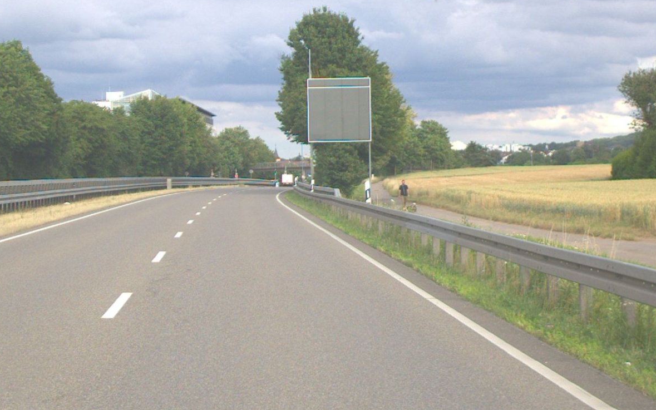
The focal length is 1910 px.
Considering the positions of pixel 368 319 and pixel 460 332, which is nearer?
pixel 460 332

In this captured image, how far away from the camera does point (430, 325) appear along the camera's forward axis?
62.9ft

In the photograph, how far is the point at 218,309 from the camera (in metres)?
21.0

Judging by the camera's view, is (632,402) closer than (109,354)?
Yes

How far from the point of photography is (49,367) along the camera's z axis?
582 inches

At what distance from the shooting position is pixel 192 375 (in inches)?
562

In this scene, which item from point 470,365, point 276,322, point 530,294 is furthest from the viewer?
point 530,294

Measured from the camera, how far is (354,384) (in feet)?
44.8

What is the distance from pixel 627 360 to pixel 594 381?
1.52 m

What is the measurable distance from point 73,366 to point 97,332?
3.04m

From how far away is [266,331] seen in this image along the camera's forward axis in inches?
713

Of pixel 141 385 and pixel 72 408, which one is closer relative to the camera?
pixel 72 408

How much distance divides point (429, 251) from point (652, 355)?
17.7 meters

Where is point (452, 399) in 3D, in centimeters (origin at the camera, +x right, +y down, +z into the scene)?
(84, 130, 1289)

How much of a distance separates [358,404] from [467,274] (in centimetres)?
1547

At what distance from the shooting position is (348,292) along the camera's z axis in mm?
24104

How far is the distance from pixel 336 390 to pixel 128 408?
175 centimetres

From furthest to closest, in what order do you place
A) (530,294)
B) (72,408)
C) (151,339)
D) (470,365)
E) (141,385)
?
1. (530,294)
2. (151,339)
3. (470,365)
4. (141,385)
5. (72,408)

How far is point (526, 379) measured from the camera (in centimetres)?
1415

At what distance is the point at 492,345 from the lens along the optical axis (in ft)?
55.9

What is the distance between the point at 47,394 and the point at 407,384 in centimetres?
261

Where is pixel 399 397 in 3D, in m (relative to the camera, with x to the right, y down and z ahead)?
(0.48, 1.29, 12.92)

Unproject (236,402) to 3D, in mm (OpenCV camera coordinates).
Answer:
(-599, 1286, 12494)
